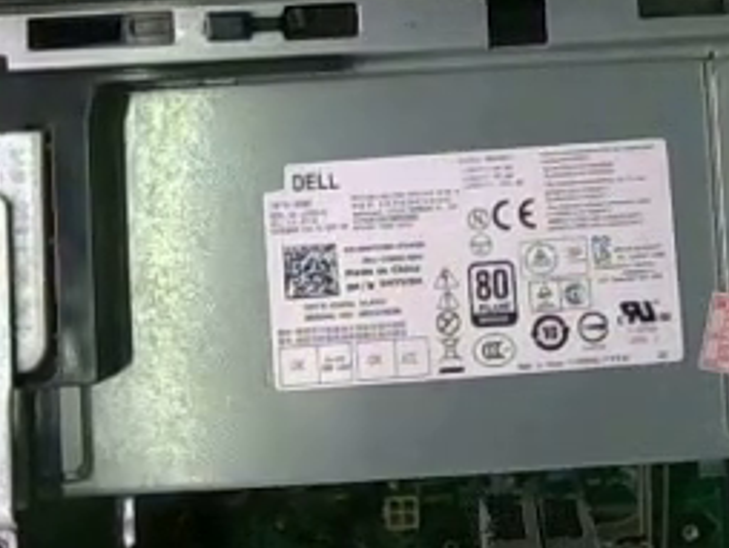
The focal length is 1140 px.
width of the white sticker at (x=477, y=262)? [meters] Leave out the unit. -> 0.043
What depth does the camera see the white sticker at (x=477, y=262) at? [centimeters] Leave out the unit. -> 21.5
